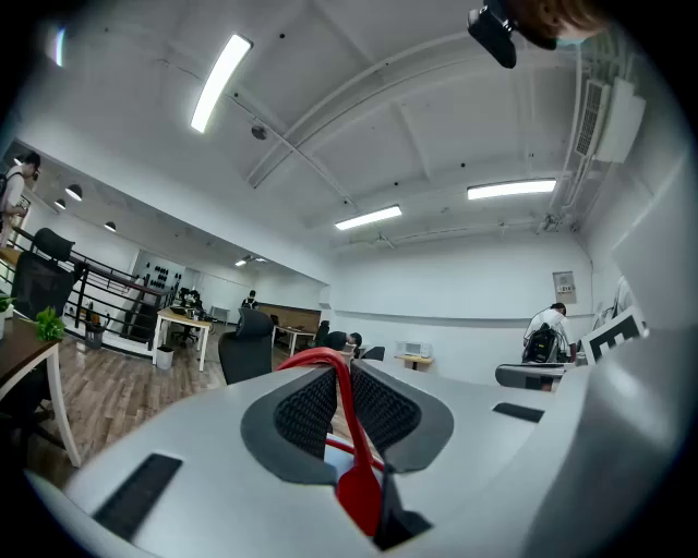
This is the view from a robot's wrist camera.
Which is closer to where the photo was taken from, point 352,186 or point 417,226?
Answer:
point 352,186
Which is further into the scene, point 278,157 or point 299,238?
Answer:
point 299,238
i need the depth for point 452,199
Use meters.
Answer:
2.44 m
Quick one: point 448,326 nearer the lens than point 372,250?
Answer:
yes
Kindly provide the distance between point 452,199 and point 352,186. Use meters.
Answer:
1.79 m
